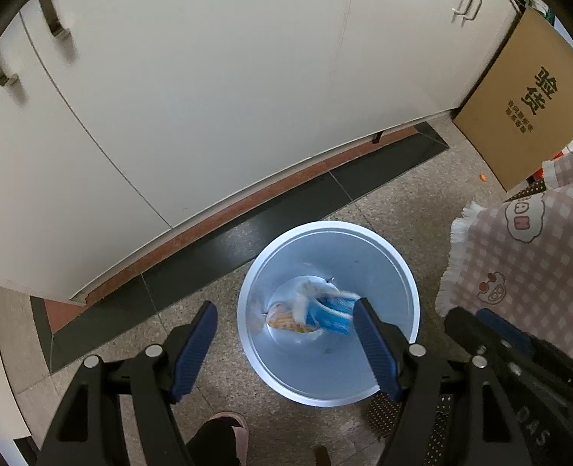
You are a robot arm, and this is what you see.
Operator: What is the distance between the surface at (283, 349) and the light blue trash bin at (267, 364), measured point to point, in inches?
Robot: 7.5 inches
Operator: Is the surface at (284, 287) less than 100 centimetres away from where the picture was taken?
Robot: yep
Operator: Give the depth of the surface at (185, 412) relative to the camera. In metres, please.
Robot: 0.408 metres
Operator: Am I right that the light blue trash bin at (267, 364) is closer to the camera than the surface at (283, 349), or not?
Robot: yep
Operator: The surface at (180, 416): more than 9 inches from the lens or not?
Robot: yep
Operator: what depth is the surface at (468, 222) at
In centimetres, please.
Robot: 25.1 centimetres
